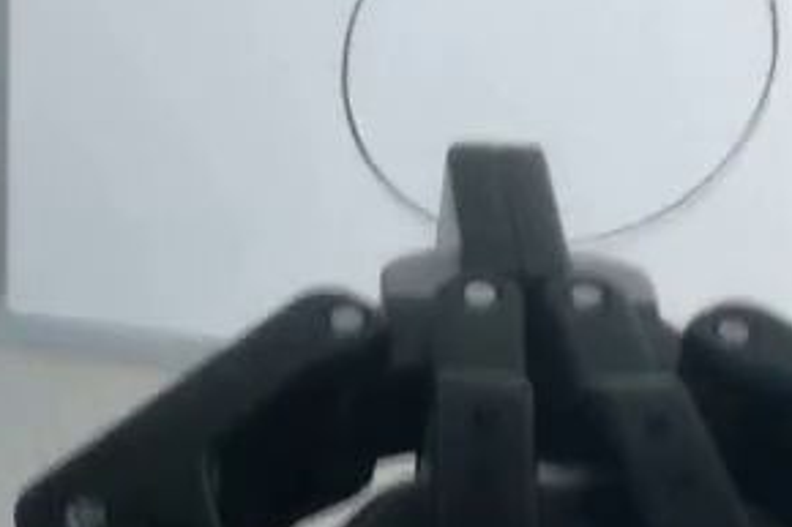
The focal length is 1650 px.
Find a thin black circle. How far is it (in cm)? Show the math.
Position in the image: (566, 45)
Edge pixels: (354, 7), (774, 81)
Apparent span = √((774 - 354)² + (81 - 7)²) = 426 px
True span ≈ 15.1 cm
Distance from the camera = focal length × true span / apparent span = 1650 × 15.1 / 426 = 58.5 cm
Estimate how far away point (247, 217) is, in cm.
63.8
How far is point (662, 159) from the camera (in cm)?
61.5
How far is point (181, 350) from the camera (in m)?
0.68
